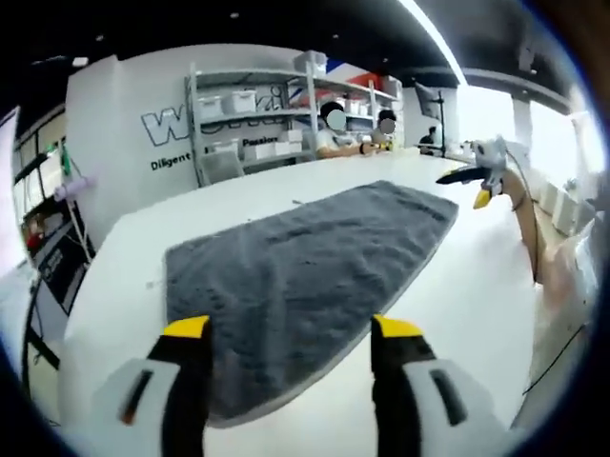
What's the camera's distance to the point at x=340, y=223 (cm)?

37.9 cm or so.

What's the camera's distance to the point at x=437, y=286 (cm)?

It's about 21.4 cm away.

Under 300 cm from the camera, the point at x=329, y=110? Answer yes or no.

Yes.

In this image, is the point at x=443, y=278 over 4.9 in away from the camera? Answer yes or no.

Yes.

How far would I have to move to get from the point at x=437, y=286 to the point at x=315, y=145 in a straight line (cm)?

About 160.4 cm apart.

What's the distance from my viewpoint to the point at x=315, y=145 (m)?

Estimated at 1.610 m.

